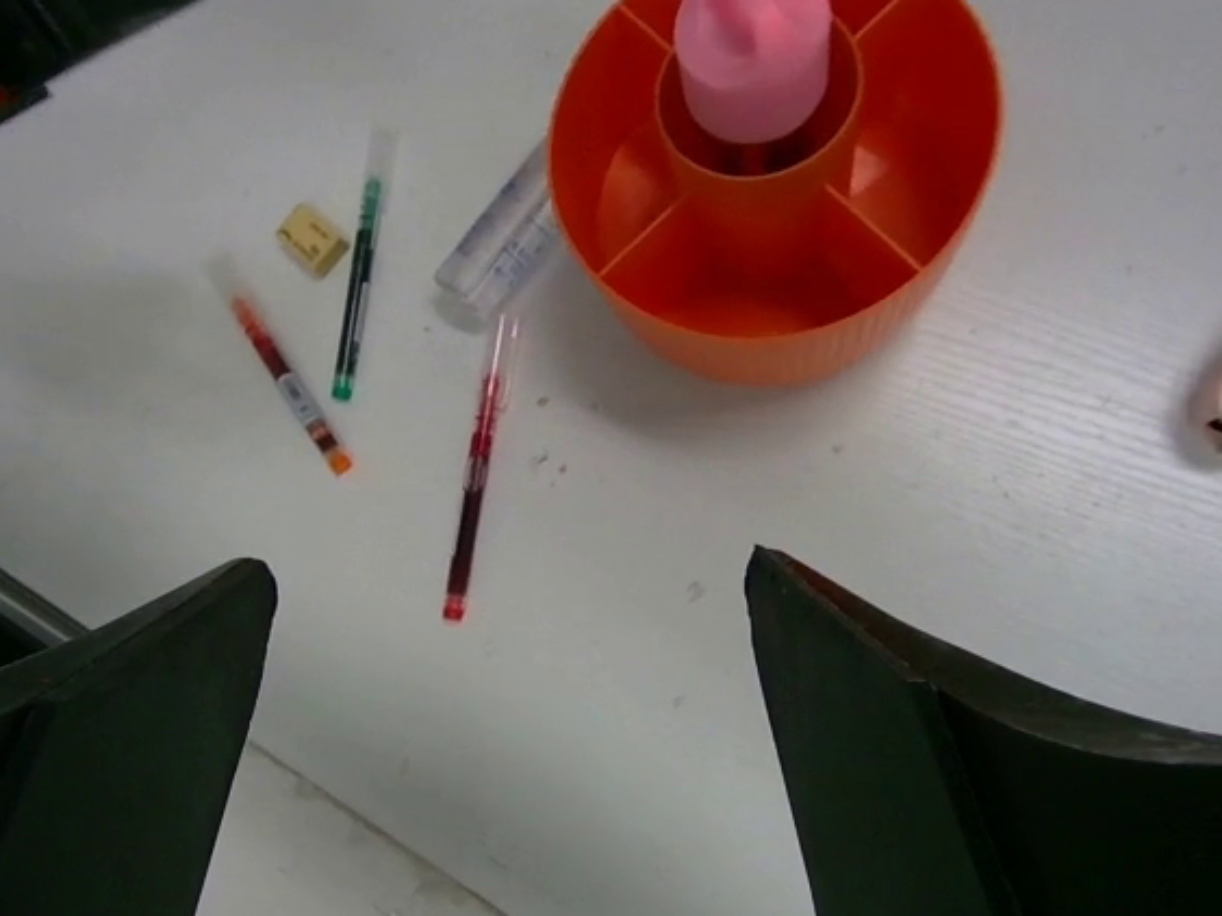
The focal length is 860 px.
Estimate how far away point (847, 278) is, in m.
0.301
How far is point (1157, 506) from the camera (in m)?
0.316
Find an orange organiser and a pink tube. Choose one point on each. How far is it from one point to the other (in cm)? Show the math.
Orange organiser: at (795, 337), depth ≈ 27.0 cm
Pink tube: at (754, 44), depth ≈ 22.4 cm
Gap across the image ≈ 7.5 cm
Depth gap = 27.0 − 22.4 = 4.6 cm
Distance = √(gap across the image² + depth gap²) = √(7.5² + 4.6²) = 8.8 cm
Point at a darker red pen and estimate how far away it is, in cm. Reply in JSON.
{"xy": [474, 489], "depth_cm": 38.9}
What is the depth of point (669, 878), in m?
0.345
